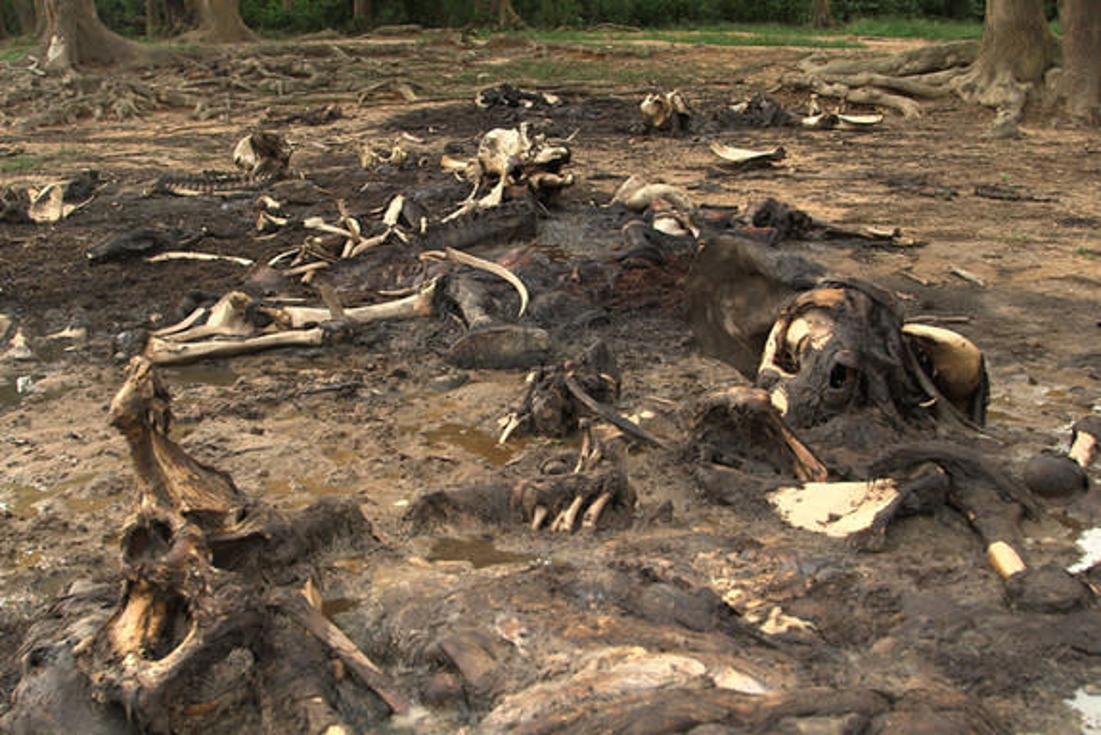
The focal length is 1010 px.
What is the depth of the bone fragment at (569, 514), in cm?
347.9
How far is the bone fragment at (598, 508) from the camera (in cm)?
348.2
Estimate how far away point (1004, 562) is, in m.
3.033
